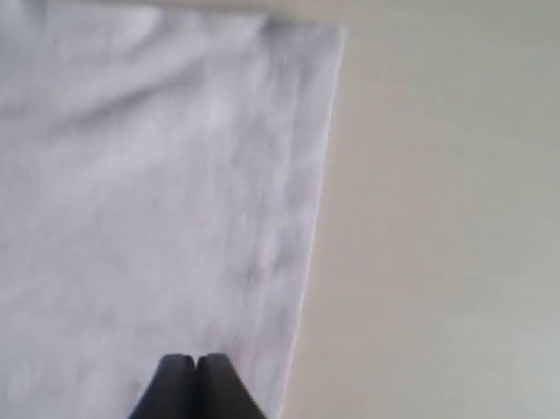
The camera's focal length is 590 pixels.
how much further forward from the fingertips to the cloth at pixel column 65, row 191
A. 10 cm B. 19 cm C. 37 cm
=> A. 10 cm
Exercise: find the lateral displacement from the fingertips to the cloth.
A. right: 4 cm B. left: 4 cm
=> B. left: 4 cm
